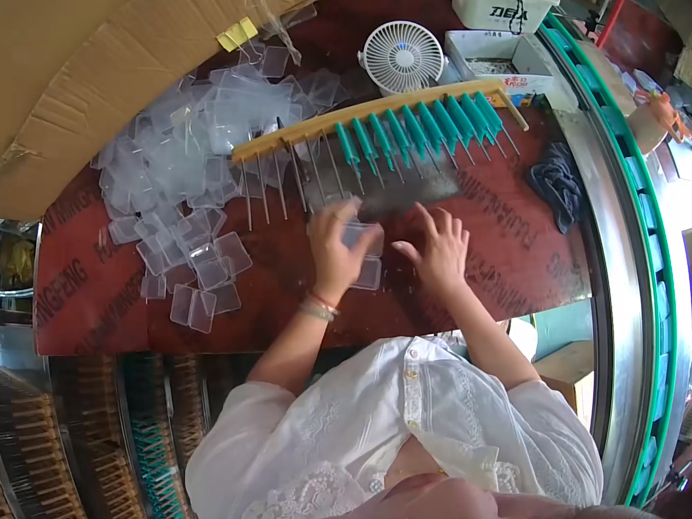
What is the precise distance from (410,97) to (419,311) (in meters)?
0.36

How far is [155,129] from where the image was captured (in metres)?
0.41

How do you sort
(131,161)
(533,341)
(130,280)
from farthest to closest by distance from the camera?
(533,341)
(130,280)
(131,161)

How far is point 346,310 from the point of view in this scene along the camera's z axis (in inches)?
21.30

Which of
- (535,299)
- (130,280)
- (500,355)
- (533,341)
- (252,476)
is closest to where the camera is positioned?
(252,476)

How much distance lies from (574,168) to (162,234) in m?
0.91

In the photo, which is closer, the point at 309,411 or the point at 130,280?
the point at 309,411

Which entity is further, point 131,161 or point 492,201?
point 492,201

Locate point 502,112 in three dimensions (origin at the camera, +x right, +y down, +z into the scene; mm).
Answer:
(383, -345, 590)

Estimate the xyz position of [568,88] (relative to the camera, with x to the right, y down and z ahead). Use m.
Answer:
(0.575, -0.420, 0.510)

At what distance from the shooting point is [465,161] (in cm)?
55.7

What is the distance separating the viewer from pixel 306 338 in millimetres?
440

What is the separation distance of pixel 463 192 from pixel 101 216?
73.8 cm

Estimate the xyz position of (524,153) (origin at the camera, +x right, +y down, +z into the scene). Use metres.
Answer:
(0.399, -0.228, 0.552)

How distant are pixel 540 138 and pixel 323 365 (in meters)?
0.67

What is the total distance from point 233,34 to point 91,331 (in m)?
0.56

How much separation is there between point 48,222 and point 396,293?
64.4 centimetres

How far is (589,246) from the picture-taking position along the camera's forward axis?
0.48m

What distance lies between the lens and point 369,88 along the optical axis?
614mm

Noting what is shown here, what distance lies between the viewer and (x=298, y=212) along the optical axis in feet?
1.97

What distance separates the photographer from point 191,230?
1.876 feet

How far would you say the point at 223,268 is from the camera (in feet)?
1.82
